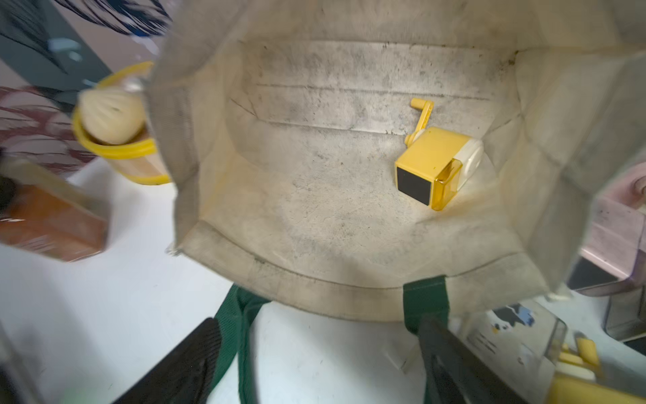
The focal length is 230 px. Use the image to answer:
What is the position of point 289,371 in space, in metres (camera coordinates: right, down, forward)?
(-0.029, 0.145, 0.205)

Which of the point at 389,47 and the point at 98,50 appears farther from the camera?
the point at 98,50

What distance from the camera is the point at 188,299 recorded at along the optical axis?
238mm

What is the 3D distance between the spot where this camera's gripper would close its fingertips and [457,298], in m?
0.133

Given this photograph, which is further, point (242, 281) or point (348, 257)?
point (348, 257)

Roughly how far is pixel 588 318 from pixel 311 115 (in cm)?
36.2

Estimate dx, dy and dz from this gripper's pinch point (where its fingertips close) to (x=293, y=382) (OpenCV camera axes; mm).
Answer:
(-25, 100, 106)

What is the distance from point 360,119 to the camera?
0.315 metres

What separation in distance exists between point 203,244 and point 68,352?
18.0cm

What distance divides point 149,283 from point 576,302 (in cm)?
44.0

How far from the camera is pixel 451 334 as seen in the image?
81mm

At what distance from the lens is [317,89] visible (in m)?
0.302

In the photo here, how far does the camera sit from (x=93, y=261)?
0.847 feet

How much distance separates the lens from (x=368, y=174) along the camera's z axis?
29.4cm

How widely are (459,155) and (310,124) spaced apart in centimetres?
19.3

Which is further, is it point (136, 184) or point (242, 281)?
point (136, 184)

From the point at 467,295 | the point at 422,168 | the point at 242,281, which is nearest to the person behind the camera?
the point at 467,295

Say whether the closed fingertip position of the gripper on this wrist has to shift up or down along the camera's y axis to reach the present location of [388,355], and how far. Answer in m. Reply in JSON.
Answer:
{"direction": "down", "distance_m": 0.083}

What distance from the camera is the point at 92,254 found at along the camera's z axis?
25.6 cm

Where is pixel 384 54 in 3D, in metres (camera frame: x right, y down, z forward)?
(0.075, -0.160, 0.268)

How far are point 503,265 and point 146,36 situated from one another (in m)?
0.524

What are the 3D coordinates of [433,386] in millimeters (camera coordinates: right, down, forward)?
(42, 65, 84)

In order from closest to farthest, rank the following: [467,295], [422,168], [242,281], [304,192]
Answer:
1. [467,295]
2. [242,281]
3. [422,168]
4. [304,192]

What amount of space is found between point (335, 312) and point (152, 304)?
19.0 centimetres

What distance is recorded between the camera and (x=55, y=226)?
21.7 cm

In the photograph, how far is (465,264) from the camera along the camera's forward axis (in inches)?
7.23

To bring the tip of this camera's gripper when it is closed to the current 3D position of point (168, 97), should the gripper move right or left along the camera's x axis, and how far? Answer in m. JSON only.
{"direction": "left", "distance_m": 0.078}
